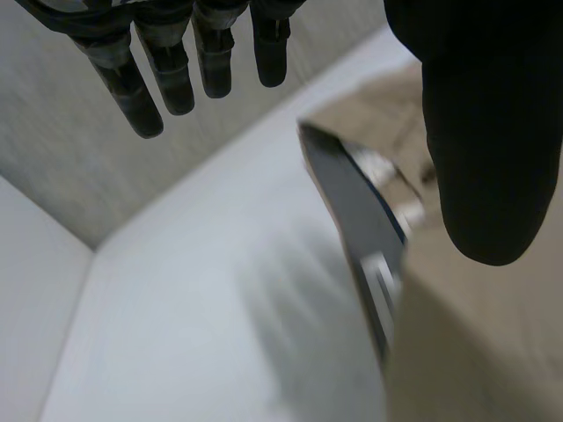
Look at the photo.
For this image, is the surface at (196, 112) less than 100 centimeters away from the camera?
Answer: yes
For this image, is the surface at (81, 216) less than 200 centimeters away from the camera?
Answer: yes
For this image, is the surface at (17, 37) less than 100 centimeters away from the camera?
Answer: yes
For this image, is the surface at (356, 28) less than 200 centimeters away from the camera?
Answer: yes
For this image, is the surface at (170, 157) less than 200 centimeters away from the camera?
Answer: yes
For this image, is the surface at (39, 403) less than 16 centimeters away from the camera?
Answer: no
If you stretched a string from the surface at (39, 403) straight to the surface at (356, 28), how long would it be? (in centimetres)
Answer: 80.0 centimeters
